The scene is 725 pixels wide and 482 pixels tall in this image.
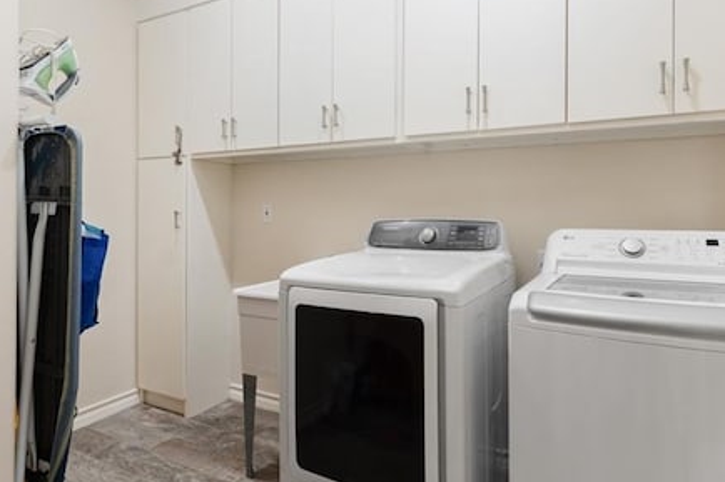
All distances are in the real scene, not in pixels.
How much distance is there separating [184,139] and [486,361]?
213cm

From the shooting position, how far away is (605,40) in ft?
5.03

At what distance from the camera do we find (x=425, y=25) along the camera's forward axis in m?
1.89

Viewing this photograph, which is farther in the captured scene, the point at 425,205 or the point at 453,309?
the point at 425,205

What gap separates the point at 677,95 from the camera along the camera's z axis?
1.43 m

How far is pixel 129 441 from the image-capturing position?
8.47 ft

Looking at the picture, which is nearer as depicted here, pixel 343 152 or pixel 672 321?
pixel 672 321

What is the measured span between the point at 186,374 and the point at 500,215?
200cm

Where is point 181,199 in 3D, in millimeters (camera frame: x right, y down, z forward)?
(-1051, -255, 2764)

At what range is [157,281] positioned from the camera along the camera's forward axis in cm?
287

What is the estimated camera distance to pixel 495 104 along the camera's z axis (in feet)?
5.79

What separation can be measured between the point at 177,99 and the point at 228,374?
174cm

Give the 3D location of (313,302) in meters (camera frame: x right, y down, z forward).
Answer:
(-0.16, 0.20, 1.55)

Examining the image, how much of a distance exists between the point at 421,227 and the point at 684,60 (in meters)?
1.18

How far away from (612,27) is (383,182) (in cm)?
130

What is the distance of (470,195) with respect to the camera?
2217 mm

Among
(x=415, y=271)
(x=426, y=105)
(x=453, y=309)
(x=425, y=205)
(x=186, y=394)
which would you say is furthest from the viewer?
(x=186, y=394)

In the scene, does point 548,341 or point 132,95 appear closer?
point 548,341

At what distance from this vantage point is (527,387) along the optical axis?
120 centimetres

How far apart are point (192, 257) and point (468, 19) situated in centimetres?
200

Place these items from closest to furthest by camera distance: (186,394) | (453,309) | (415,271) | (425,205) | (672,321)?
(672,321), (453,309), (415,271), (425,205), (186,394)

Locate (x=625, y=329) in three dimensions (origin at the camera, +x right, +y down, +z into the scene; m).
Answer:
(0.63, 0.21, 1.06)

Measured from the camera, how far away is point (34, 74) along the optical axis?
5.19ft
